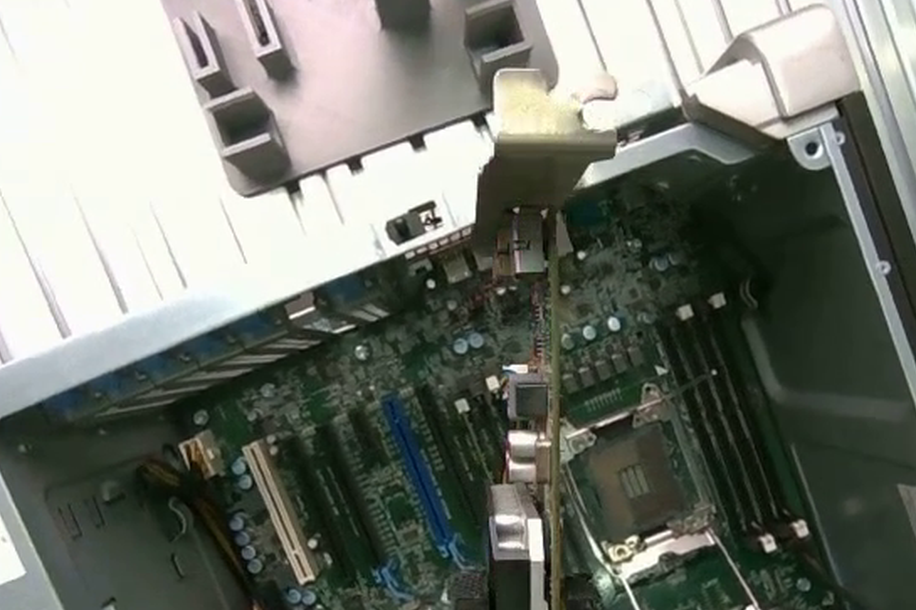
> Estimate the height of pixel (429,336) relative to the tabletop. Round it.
Roughly 2 cm.
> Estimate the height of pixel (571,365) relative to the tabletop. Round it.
Roughly 2 cm.
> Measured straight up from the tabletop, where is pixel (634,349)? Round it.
Roughly 3 cm.
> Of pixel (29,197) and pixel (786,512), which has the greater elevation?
Pixel (786,512).
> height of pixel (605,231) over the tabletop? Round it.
Roughly 2 cm.
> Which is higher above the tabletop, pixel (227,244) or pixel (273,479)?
Pixel (273,479).
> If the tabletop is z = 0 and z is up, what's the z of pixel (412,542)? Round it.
Roughly 2 cm.
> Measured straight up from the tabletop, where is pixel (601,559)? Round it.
Roughly 3 cm.
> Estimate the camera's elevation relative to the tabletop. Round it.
Roughly 41 cm.
